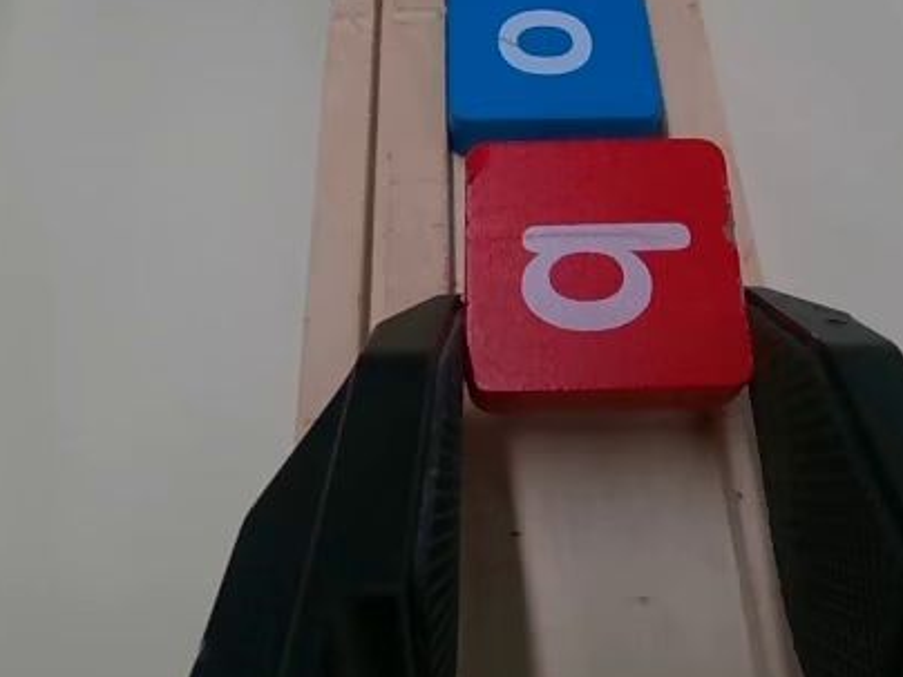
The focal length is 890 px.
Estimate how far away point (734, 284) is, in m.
0.097
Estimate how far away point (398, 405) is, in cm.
7.3
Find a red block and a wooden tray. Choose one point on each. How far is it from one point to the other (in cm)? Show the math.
Red block: pixel (602, 260), depth ≈ 9.9 cm
Wooden tray: pixel (626, 646), depth ≈ 9.5 cm
Difference across the image ≈ 4.2 cm
Depth difference = 9.9 - 9.5 = 0.4 cm
Straight-line distance = √(difference across the image² + depth difference²) = √(4.2² + 0.4²) = 4.2 cm
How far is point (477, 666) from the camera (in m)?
0.094
